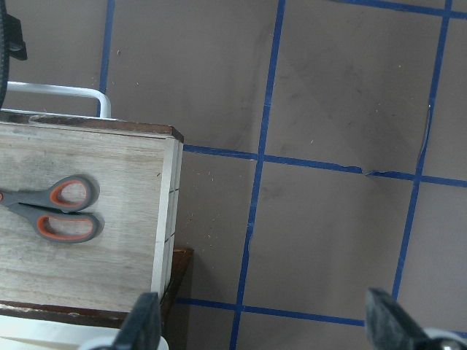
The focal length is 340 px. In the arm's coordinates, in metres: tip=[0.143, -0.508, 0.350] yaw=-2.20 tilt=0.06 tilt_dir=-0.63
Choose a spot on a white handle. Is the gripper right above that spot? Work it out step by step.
White handle: at (47, 87)
Spot straight below the gripper: (245, 204)
Error right in the image ≈ -0.208 m
Error up in the image ≈ 0.149 m
Image right, in the arm's axes = (cos(yaw), sin(yaw)) = (cos(-2.20), sin(-2.20)) = (-0.589, -0.808)
Image up, in the arm's axes = (-sin(yaw), cos(yaw)) = (0.808, -0.589)
Move = error right × image right + error up × image up = -0.208 × (-0.589, -0.808) + 0.149 × (0.808, -0.589) = (0.243, 0.080) m
Goal = tip + move = (0.143, -0.508) + (0.243, 0.080) = (0.386, -0.428) m
Length of the move = √(0.243² + 0.080²) = 0.256 m
Lined up (within 0.02 m)? 0.256 ≥ 0.02, so no
